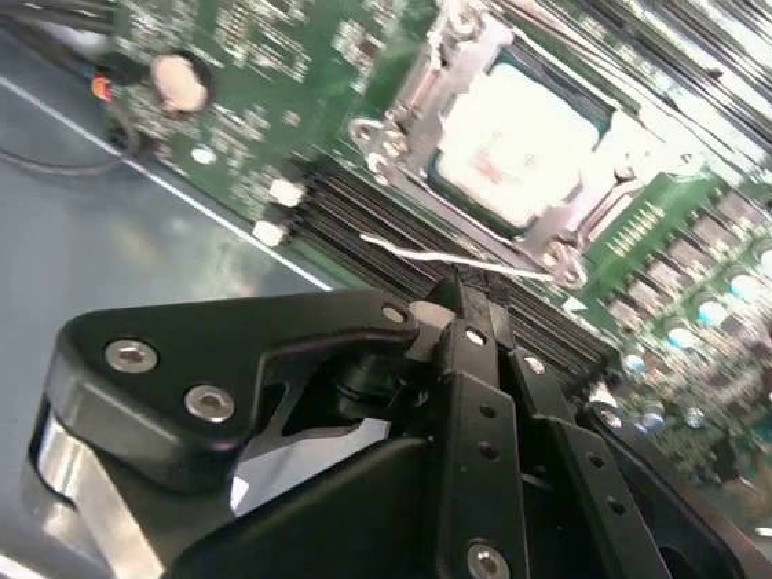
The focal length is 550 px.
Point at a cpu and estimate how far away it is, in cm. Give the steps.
Pixel: (519, 136)
Opposite edges: (463, 108), (570, 189)
Size in pixels = sqrt((570 - 463)^2 + (189 - 108)^2) = 134 px
True size: about 4.4 cm
Depth = focal length * true size / size in pixels = 550 * 4.4 / 134 = 18.1 cm
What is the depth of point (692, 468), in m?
0.247
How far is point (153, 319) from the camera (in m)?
0.076
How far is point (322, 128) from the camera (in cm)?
19.9
